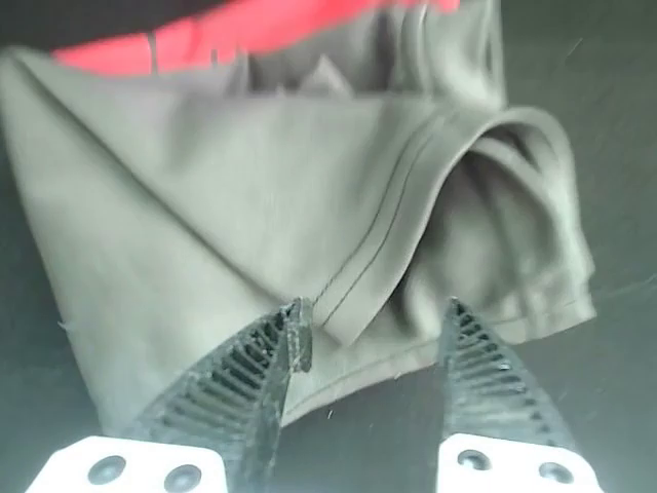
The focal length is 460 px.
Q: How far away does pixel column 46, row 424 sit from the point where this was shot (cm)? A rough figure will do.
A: 23 cm
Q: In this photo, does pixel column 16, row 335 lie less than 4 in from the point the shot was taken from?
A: Nope
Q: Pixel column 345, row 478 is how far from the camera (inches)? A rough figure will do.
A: 10 in
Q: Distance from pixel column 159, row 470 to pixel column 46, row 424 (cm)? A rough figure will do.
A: 21 cm
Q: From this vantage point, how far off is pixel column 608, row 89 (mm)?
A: 289 mm
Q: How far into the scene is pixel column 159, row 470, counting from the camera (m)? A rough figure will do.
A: 0.06 m
